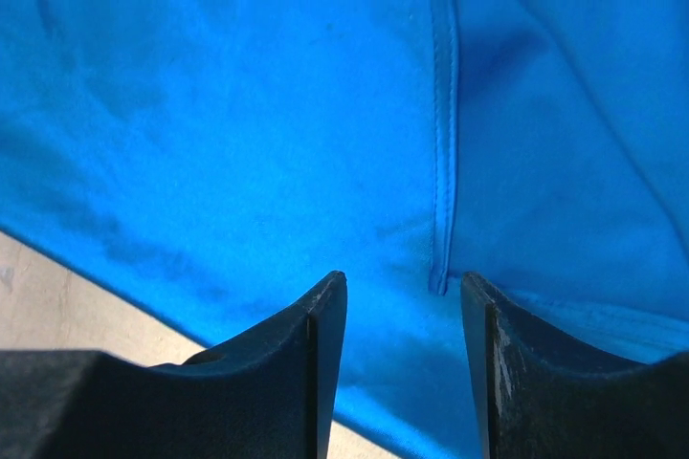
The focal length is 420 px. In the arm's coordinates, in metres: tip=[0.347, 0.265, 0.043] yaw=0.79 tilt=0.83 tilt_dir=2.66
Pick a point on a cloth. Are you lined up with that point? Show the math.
Cloth: pixel (249, 145)
Spot straight below the gripper: (425, 264)
Gap right in the picture ≈ -0.084 m
Gap up in the picture ≈ 0.052 m
Picture right, in the arm's axes = (cos(yaw), sin(yaw)) = (cos(0.79), sin(0.79)) = (0.704, 0.710)
Picture up, in the arm's axes = (-sin(yaw), cos(yaw)) = (-0.710, 0.704)
Move = gap right · picture right + gap up · picture up = -0.084 · (0.704, 0.710) + 0.052 · (-0.710, 0.704) = (-0.096, -0.023) m
Goal = tip + move = (0.347, 0.265) + (-0.096, -0.023) = (0.251, 0.242) m
Length of the move = √((-0.096)² + (-0.023)²) = 0.099 m
Lined up (within 0.02 m)? 0.099 ≥ 0.02, so no
